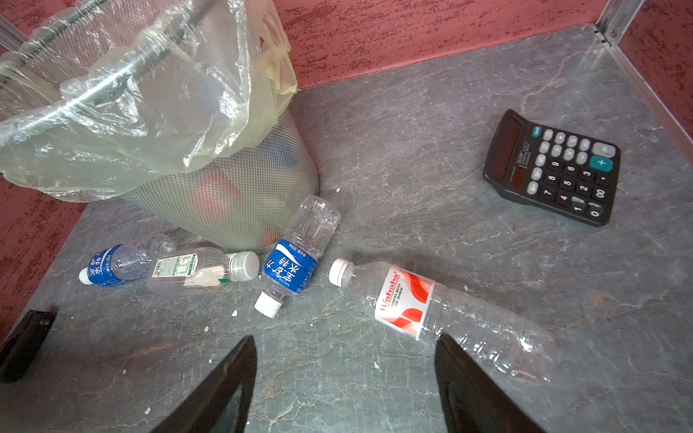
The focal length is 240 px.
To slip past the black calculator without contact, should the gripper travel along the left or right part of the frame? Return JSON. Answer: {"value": "left"}
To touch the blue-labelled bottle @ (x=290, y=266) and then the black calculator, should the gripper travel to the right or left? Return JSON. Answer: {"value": "right"}
